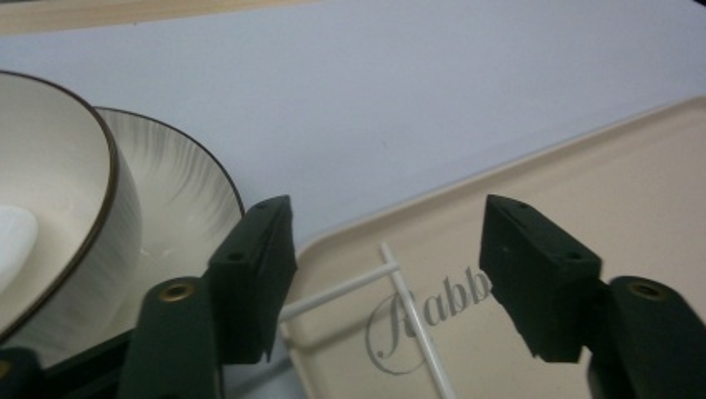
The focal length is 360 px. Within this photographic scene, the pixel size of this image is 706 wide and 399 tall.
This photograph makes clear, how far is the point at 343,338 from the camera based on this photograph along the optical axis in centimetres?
15.1

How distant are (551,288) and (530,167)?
17.0 centimetres

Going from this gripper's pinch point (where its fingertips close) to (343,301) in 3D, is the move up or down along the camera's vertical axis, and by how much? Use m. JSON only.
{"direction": "down", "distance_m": 0.038}

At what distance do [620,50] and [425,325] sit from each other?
1.141ft

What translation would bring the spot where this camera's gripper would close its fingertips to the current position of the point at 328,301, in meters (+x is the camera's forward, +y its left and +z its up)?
(0.046, 0.020, -0.038)

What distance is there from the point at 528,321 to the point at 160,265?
145 millimetres

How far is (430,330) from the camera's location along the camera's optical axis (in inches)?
6.20

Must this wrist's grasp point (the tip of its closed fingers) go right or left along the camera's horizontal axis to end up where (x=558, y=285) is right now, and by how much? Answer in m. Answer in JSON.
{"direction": "right", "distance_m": 0.029}

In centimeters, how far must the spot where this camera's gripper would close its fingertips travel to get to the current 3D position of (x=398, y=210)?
7.1

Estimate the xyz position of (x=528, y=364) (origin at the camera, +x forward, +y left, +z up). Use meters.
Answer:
(0.154, -0.075, -0.071)

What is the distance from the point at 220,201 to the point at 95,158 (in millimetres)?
49

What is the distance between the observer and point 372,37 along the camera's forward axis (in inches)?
11.93

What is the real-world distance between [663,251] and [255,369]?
222mm

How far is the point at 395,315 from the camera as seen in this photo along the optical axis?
6.28 inches

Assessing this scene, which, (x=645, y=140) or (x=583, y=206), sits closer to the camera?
(x=583, y=206)

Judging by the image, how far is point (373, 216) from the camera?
178 mm

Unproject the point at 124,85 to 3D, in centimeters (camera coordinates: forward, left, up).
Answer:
(23.4, 15.0, 7.5)

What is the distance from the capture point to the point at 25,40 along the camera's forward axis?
249 millimetres

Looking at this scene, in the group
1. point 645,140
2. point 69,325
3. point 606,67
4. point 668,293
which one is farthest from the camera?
point 606,67

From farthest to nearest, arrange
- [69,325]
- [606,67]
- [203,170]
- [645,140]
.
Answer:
[606,67]
[645,140]
[203,170]
[69,325]

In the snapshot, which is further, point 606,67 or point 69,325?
point 606,67

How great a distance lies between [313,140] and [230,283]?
16.4cm

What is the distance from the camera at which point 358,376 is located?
143 millimetres

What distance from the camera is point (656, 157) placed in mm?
246

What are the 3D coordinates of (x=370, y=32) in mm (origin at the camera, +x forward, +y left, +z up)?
(308, -14, 143)

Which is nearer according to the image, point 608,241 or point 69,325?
point 69,325

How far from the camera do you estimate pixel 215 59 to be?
0.858 ft
